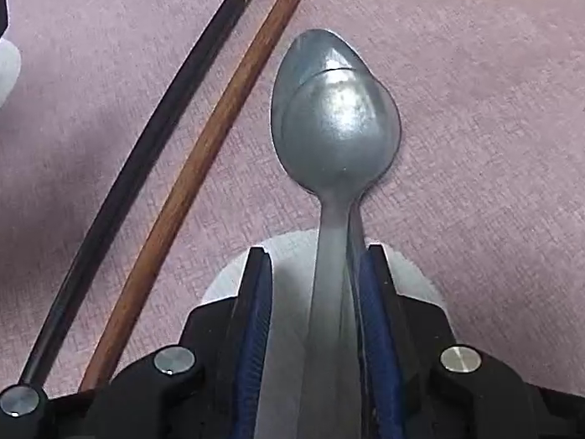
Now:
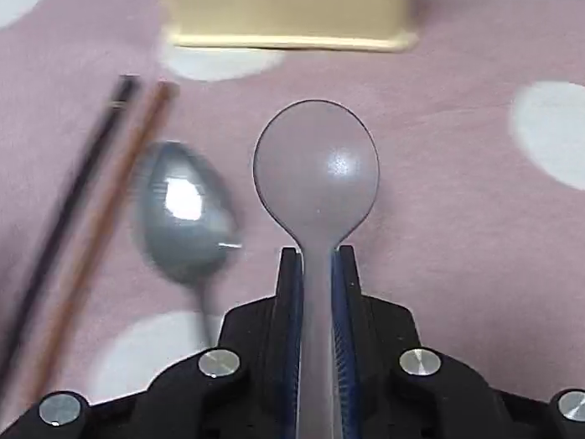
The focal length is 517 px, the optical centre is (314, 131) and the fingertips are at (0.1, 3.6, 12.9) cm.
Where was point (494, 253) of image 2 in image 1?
out of view
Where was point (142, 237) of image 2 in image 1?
[279, 135]
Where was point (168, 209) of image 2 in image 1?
[316, 105]
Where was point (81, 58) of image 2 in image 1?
out of view
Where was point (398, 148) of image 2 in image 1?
[556, 78]
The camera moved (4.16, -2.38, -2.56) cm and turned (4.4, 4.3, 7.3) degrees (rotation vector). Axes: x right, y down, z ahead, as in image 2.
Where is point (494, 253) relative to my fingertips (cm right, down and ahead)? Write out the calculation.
In image 1: out of view, so can't triangulate
Estimated depth: about 18.1 cm
Right of the camera: about 6.7 cm
Down from the camera: about 4.5 cm
From the fingertips = (right, down, depth) - fingertips = (6.7, 4.5, 18.1) - (0.1, 3.6, 12.9) = (6.6, 0.9, 5.2) cm
Between the fingers? no
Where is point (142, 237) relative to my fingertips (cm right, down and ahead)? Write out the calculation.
In image 1: (279, 135)
Lens distortion: too large to triangulate
Estimated depth: about 18.1 cm
Right of the camera: about -6.4 cm
Down from the camera: about 3.9 cm
From the fingertips = (right, down, depth) - fingertips = (-6.4, 3.9, 18.1) - (0.1, 3.6, 12.9) = (-6.5, 0.3, 5.2) cm
Between the fingers? no
